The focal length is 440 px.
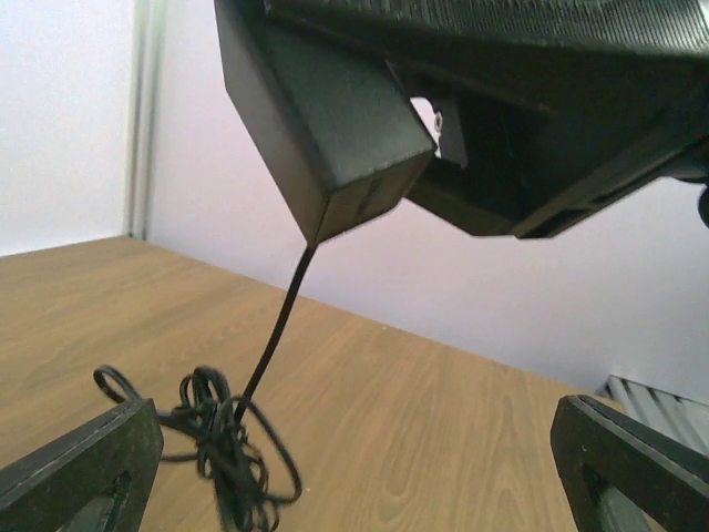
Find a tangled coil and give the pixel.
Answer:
(211, 443)

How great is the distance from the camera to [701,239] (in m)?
0.467

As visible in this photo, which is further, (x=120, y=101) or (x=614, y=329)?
(x=120, y=101)

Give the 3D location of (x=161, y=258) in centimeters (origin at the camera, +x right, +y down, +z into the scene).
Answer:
(-26.5, -1.6, 59.8)

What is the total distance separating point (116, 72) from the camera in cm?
60.0

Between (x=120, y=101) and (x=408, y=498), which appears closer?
(x=408, y=498)

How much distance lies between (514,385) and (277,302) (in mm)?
290

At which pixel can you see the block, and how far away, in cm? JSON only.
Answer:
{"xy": [332, 122], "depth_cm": 8.0}

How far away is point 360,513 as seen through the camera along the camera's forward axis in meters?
0.264

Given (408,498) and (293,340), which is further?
(293,340)

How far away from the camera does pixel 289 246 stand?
623mm

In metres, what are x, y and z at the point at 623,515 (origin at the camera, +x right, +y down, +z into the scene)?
(0.050, 0.045, 0.080)

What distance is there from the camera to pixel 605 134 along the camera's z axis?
0.095 m

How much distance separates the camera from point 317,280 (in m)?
0.612

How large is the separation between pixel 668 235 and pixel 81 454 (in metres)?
0.567

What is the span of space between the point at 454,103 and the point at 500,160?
0.023 m

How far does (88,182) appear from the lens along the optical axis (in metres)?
0.608

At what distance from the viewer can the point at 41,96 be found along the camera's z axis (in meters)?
0.515

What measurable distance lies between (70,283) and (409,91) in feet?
1.548
